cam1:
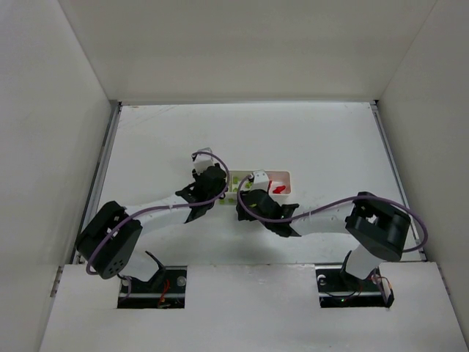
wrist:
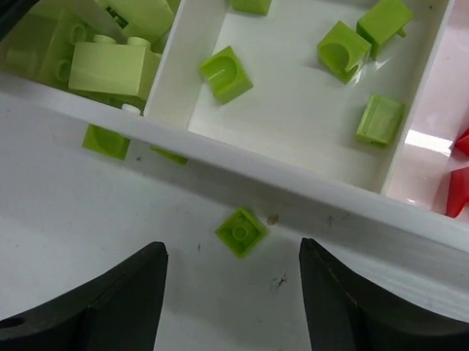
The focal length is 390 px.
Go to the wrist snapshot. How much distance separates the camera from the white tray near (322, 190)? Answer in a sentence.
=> The photo places the white tray near (322, 190) at a depth of 10.2 cm.
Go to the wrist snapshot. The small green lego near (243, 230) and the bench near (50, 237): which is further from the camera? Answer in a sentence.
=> Given the small green lego near (243, 230) and the bench near (50, 237), the farther one from the lens is the bench.
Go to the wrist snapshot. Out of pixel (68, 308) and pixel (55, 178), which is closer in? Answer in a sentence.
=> Between pixel (68, 308) and pixel (55, 178), the lens is nearest to pixel (68, 308).
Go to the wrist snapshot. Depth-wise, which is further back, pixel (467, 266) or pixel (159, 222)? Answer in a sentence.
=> Between pixel (467, 266) and pixel (159, 222), the one lying at greater depth is pixel (159, 222).
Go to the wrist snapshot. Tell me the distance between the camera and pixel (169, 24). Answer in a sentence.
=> Along the camera's viewing axis, pixel (169, 24) is 15.6 cm out.
